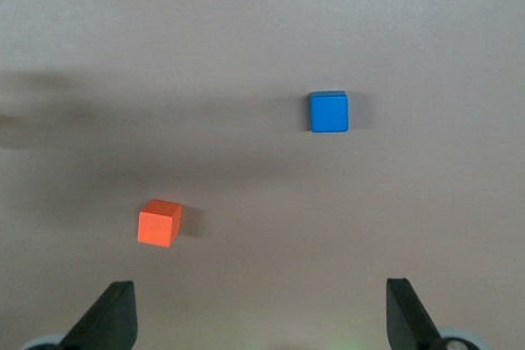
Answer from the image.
Input: Estimate depth: the blue block. (in centimetres) Answer in a sentence.
Output: I'd estimate 57.1 cm.
Input: What lateral offset separates the blue block from the gripper's fingertips in centimetres? Tell me briefly.
Output: About 6.8 cm to the right.
Input: Vertically, in the gripper's view, how far is the blue block from the jaws' center line in centimetres? Answer in a sentence.
Output: Offset is 4.8 cm up.
